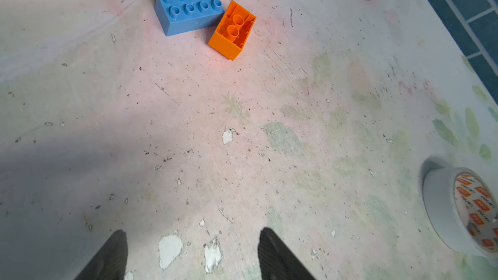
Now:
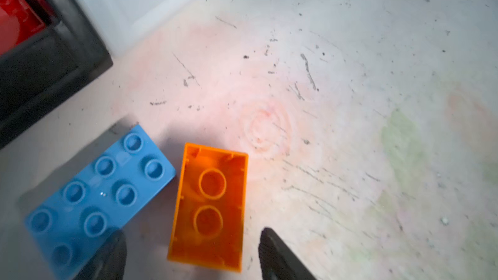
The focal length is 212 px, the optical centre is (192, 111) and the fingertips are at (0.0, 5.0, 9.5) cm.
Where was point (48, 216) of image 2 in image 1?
out of view
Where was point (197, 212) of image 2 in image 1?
[230, 24]
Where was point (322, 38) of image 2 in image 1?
[303, 7]
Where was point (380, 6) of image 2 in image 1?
[336, 10]
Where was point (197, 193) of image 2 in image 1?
[231, 20]
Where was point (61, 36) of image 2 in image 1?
out of view
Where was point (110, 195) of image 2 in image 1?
[198, 2]
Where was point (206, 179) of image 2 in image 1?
[236, 17]
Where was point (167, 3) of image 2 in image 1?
out of view
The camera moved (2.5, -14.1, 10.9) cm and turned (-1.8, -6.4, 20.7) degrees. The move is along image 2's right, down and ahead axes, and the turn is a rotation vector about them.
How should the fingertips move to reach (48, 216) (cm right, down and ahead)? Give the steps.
Match in image 1: out of view, so can't triangulate
Estimated depth ≈ 9.0 cm
Right of the camera ≈ -6.1 cm
Down from the camera ≈ 4.2 cm
From the fingertips = (right, down, depth) - fingertips = (-6.1, 4.2, 9.0) - (0.0, 5.0, 9.5) = (-6.1, -0.8, -0.5) cm
Would closing now pinch that exact spot? no
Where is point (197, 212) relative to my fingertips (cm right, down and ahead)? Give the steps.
Match in image 1: (230, 24)
Lens distortion: small
With the camera's turn undone = (230, 24) rotated by (1.8, 6.4, -20.7) degrees = (219, 2)
Disparity in y = 2 - 212 = -210 px
Pixels from centre = 2 - 111 = -109 px
Depth = (focal length × move down - pixels from centre × move ahead) / disparity = (212 × (-14.1) - (-109) × 10.9) / (-210) = (-2989.2 - (-1188.1)) / (-210) = -1801.1 / (-210) = 8.6 cm
Right of the camera ≈ 0.2 cm
Down from the camera ≈ 3.8 cm
From the fingertips = (right, down, depth) - fingertips = (0.2, 3.8, 8.6) - (0.0, 5.0, 9.5) = (0.2, -1.2, -0.9) cm
Would closing now pinch that exact spot? maybe
